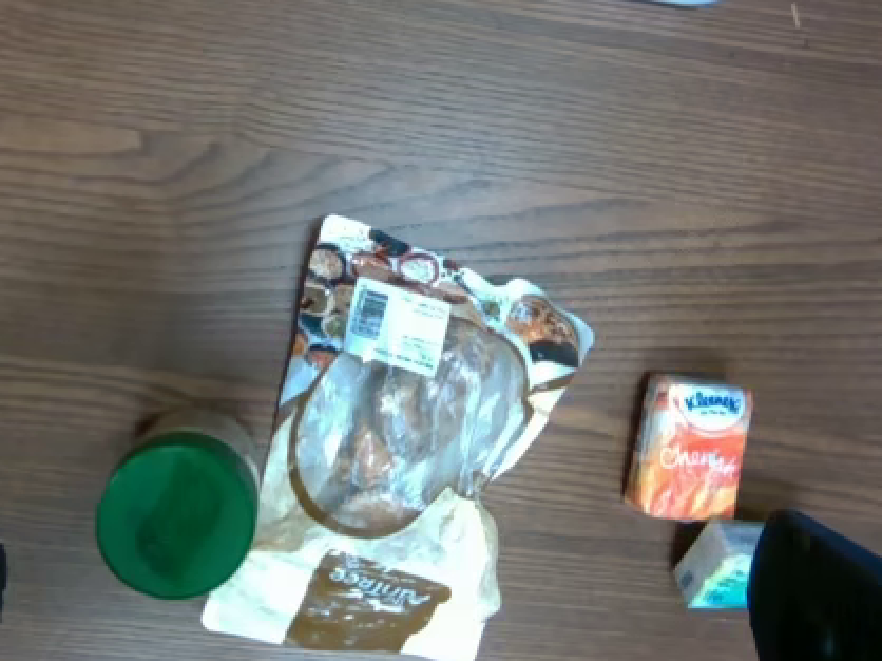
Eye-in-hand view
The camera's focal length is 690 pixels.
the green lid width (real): 6cm.
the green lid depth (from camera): 28cm.
